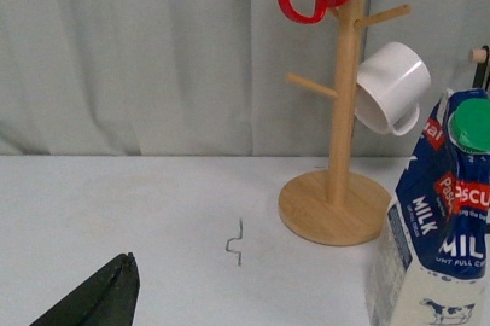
Prompt: Asked to hand over the left-hand one of the two as seen in the picture, which would you give, the wooden mug tree at [334, 207] or the green cap at [479, 126]?
Response: The wooden mug tree

Prompt: Which side of the gripper, from the camera's view, would an incorrect description put the cup at [394, 77] on, left or right?
Response: Left

Prompt: Would it be wrong to say the gripper is to the left of the cup at [394, 77] in the wrist camera image?
Response: No

Prompt: The wooden mug tree at [334, 207] would end up on which side, right or left, if the picture were turned through 180°?
Response: Left

